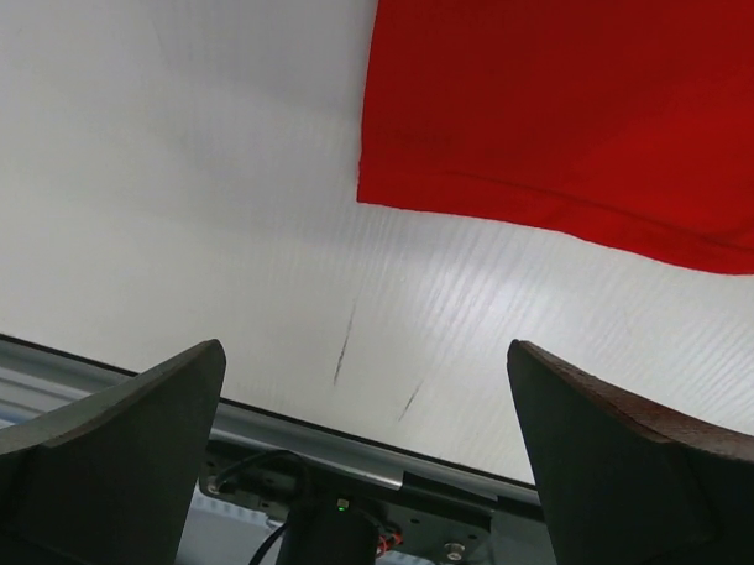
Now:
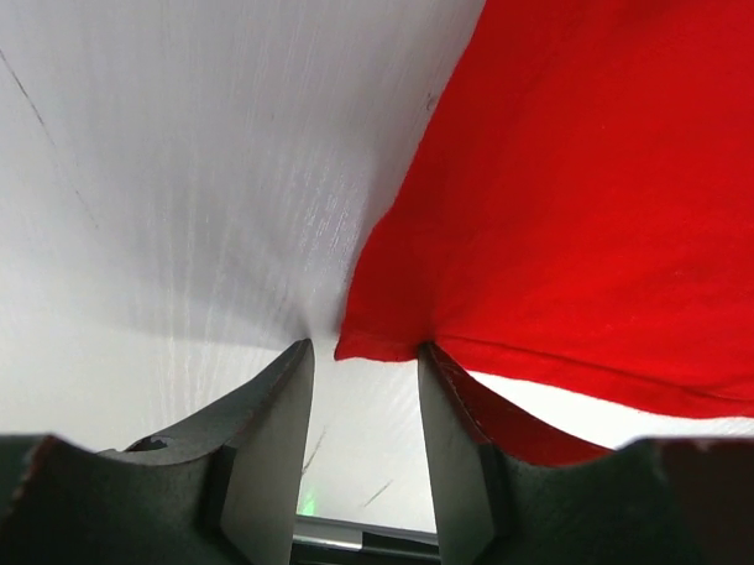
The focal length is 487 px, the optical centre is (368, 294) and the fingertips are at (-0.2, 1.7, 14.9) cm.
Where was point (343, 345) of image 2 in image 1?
[361, 182]
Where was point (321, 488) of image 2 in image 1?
[357, 394]
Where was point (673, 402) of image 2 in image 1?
[690, 252]
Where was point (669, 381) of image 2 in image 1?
[685, 227]
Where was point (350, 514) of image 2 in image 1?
[387, 432]
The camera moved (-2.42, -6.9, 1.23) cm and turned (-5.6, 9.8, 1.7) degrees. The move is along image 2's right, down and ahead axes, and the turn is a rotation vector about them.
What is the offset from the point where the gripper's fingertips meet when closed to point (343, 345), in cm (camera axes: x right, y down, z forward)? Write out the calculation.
In image 1: (361, 182)
Lens distortion: small
Without the rotation = (361, 182) rotated by (5.6, -9.8, -1.7) degrees = (271, 129)
Parallax in y = 129 - 345 = -216 px
Pixels from centre = 129 - 294 = -165 px
Depth = (focal length × move down - pixels from centre × move ahead) / parallax = (487 × (-6.9) - (-165) × 1.23) / (-216) = (-3360.3 - (-202.95)) / (-216) = -3157.35 / (-216) = 14.6 cm
Right of the camera = (x - centre x) × depth / focal length = (343 - 368) × 14.6 / 487 = -0.7 cm
Down from the camera = (y - centre y) × depth / focal length = (345 - 294) × 14.6 / 487 = 1.5 cm
From the fingertips = (right, down, depth) - fingertips = (-0.7, 1.5, 14.6) - (-0.2, 1.7, 14.9) = (-0.5, -0.2, -0.3) cm
Between the fingers? yes
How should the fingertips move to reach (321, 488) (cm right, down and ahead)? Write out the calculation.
In image 1: (357, 394)
Lens distortion: small
Without the rotation = (357, 394) rotated by (5.6, -9.8, -1.7) degrees = (276, 348)
Parallax in y = 348 - 488 = -140 px
Pixels from centre = 348 - 294 = 54 px
Depth = (focal length × move down - pixels from centre × move ahead) / parallax = (487 × (-6.9) - 54 × 1.23) / (-140) = (-3360.3 - 66.42) / (-140) = -3426.72 / (-140) = 24.5 cm
Right of the camera = (x - centre x) × depth / focal length = (321 - 368) × 24.5 / 487 = -2.4 cm
Down from the camera = (y - centre y) × depth / focal length = (488 - 294) × 24.5 / 487 = 9.8 cm
From the fingertips = (right, down, depth) - fingertips = (-2.4, 9.8, 24.5) - (-0.2, 1.7, 14.9) = (-2.2, 8.1, 9.6) cm
Between the fingers? no
